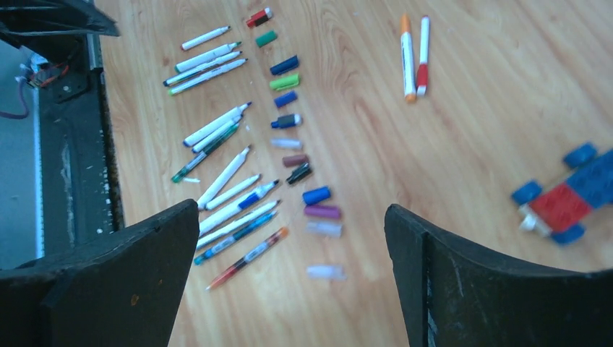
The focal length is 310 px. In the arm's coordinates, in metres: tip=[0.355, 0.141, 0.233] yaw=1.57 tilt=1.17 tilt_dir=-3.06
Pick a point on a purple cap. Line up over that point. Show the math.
Purple cap: at (320, 211)
Spot straight below the gripper: (336, 240)
Gap right in the picture: about -0.016 m
Gap up in the picture: about 0.032 m
Picture right, in the arm's axes = (cos(yaw), sin(yaw)) = (cos(1.57), sin(1.57)) = (0.001, 1.000)
Picture up, in the arm's axes = (-sin(yaw), cos(yaw)) = (-1.000, 0.001)
Move = gap right * picture right + gap up * picture up = -0.016 * (0.001, 1.000) + 0.032 * (-1.000, 0.001) = (-0.032, -0.016) m
Goal = tip + move = (0.355, 0.141) + (-0.032, -0.016) = (0.323, 0.125) m
Distance to move = sqrt((-0.032)^2 + (-0.016)^2) = 0.036 m
Already lined up (within 0.02 m)? 0.036 >= 0.02, so no
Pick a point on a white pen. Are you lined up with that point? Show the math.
White pen: at (224, 48)
Spot straight below the gripper: (336, 240)
Gap right in the picture: about -0.156 m
Gap up in the picture: about 0.280 m
Picture right, in the arm's axes = (cos(yaw), sin(yaw)) = (cos(1.57), sin(1.57)) = (0.001, 1.000)
Picture up, in the arm's axes = (-sin(yaw), cos(yaw)) = (-1.000, 0.001)
Move = gap right * picture right + gap up * picture up = -0.156 * (0.001, 1.000) + 0.280 * (-1.000, 0.001) = (-0.280, -0.156) m
Goal = tip + move = (0.355, 0.141) + (-0.280, -0.156) = (0.075, -0.015) m
Distance to move = sqrt((-0.280)^2 + (-0.156)^2) = 0.321 m
Lined up (within 0.02 m)? 0.321 >= 0.02, so no
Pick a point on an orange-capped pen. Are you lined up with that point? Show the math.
Orange-capped pen: at (405, 22)
Spot straight below the gripper: (336, 240)
Gap right in the picture: about 0.101 m
Gap up in the picture: about 0.274 m
Picture right, in the arm's axes = (cos(yaw), sin(yaw)) = (cos(1.57), sin(1.57)) = (0.001, 1.000)
Picture up, in the arm's axes = (-sin(yaw), cos(yaw)) = (-1.000, 0.001)
Move = gap right * picture right + gap up * picture up = 0.101 * (0.001, 1.000) + 0.274 * (-1.000, 0.001) = (-0.274, 0.101) m
Goal = tip + move = (0.355, 0.141) + (-0.274, 0.101) = (0.081, 0.242) m
Distance to move = sqrt((-0.274)^2 + 0.101^2) = 0.292 m
Lined up (within 0.02 m)? 0.292 >= 0.02, so no
